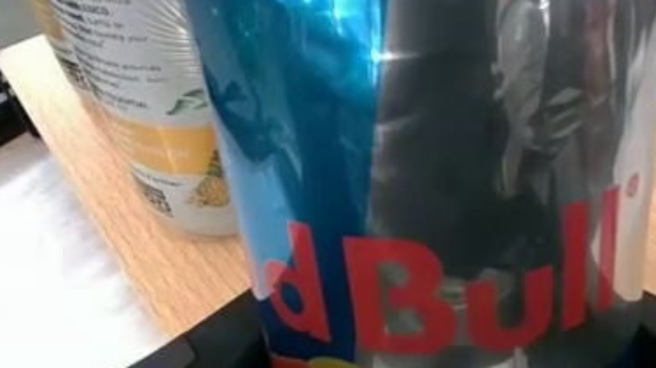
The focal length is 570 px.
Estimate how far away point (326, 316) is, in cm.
6.6
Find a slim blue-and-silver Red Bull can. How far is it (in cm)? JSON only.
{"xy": [450, 148], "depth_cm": 5.6}
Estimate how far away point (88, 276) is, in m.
0.213
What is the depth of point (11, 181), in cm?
24.5
